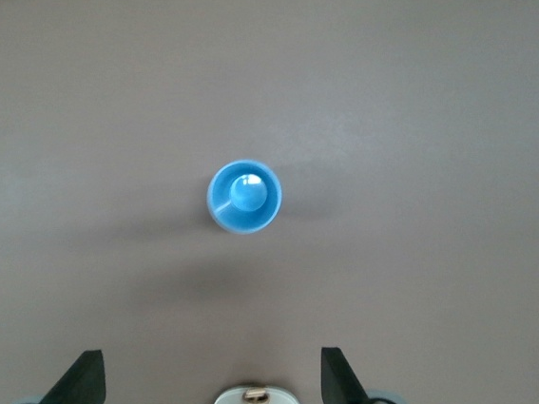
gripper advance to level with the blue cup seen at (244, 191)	0.35 m
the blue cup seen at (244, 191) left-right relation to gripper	right
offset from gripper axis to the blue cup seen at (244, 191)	right 0.02 m, up 0.06 m
